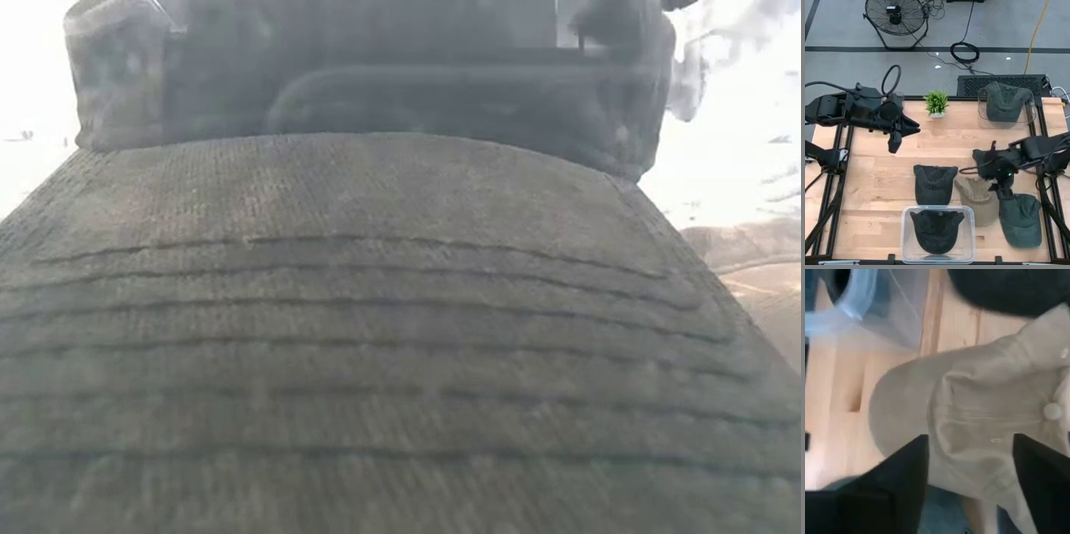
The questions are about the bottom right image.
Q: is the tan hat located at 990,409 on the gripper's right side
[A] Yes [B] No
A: [A]
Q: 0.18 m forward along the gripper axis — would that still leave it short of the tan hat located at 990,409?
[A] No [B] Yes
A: [A]
